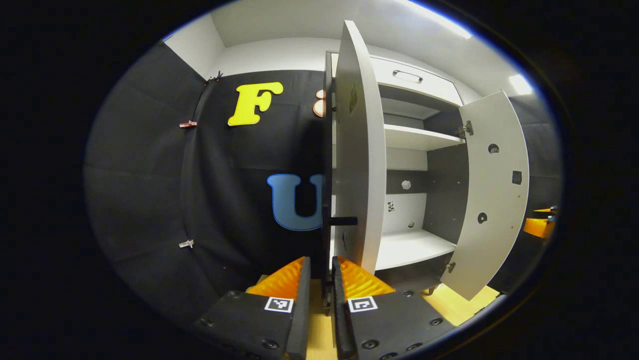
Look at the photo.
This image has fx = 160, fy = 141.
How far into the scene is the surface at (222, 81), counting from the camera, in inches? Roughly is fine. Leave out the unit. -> 25
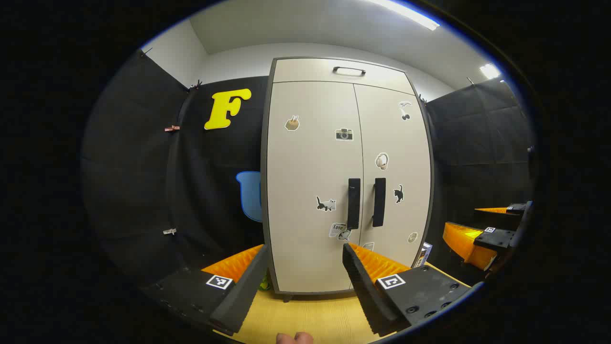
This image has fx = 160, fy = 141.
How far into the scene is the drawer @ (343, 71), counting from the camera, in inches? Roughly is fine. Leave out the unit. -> 16
